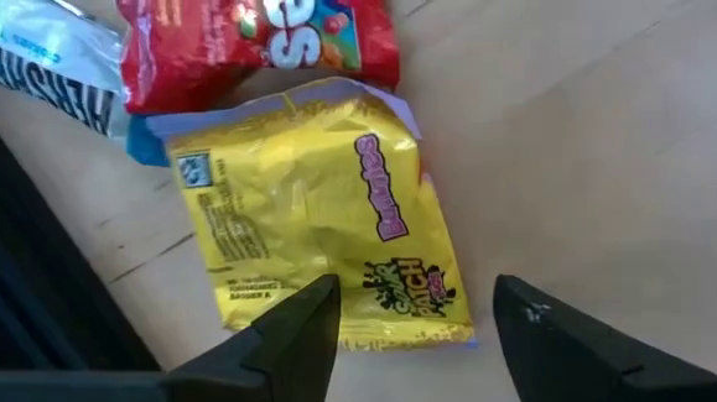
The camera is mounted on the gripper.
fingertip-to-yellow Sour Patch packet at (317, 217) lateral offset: 2.6 centimetres left
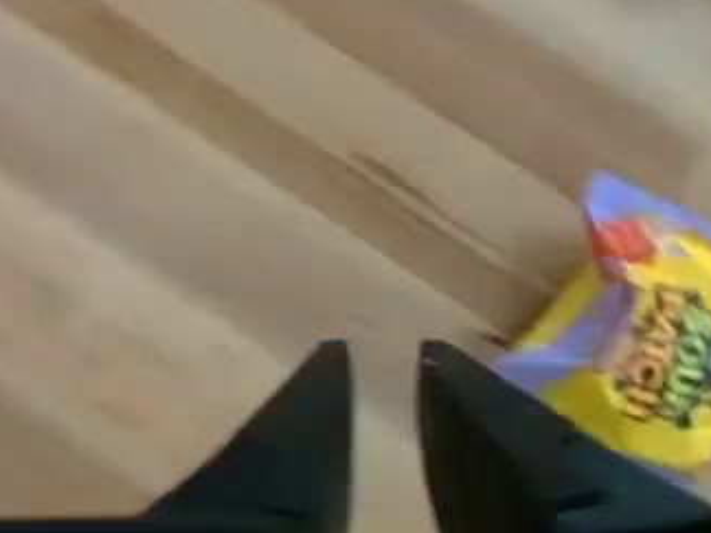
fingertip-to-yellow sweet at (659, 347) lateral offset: 8.3 centimetres right
